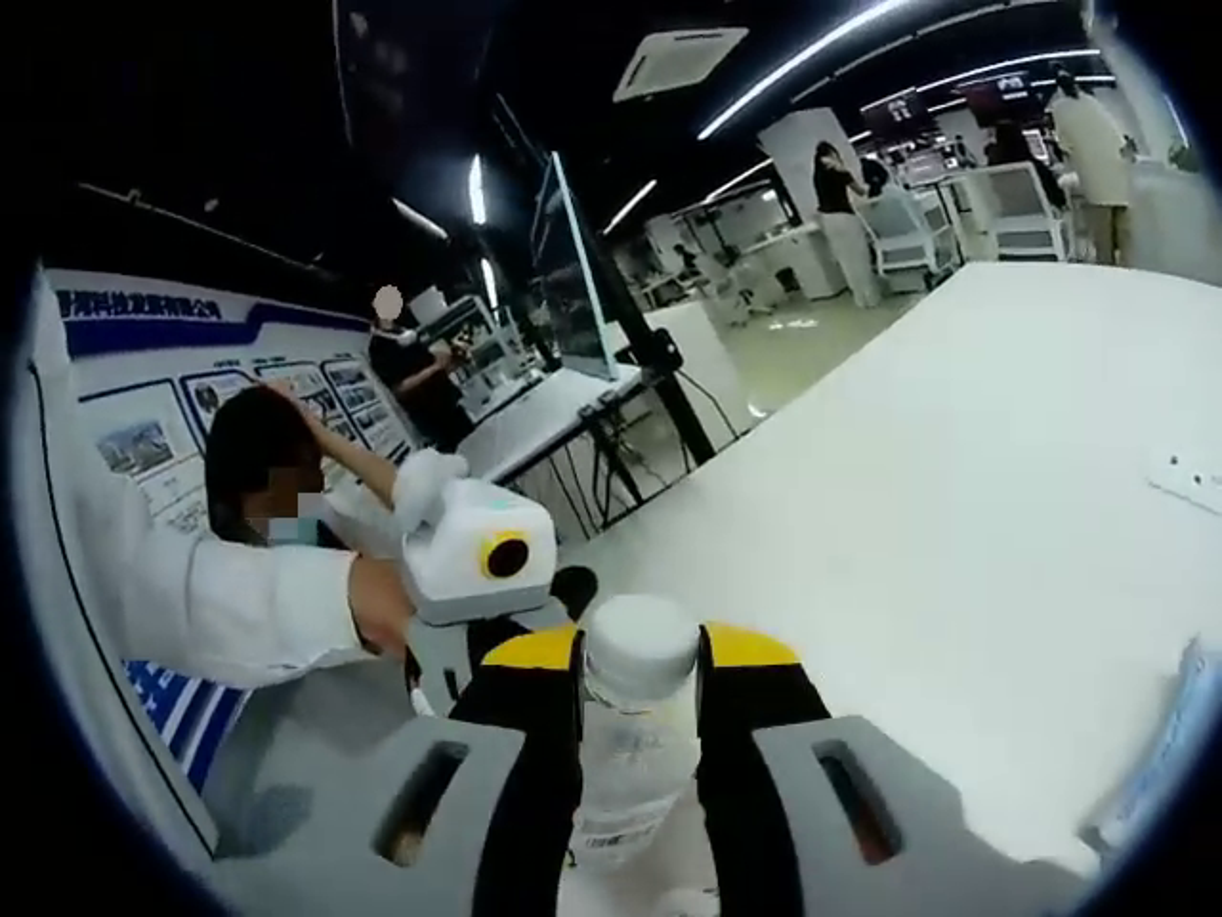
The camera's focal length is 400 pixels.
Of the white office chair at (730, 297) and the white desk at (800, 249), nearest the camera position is the white desk.
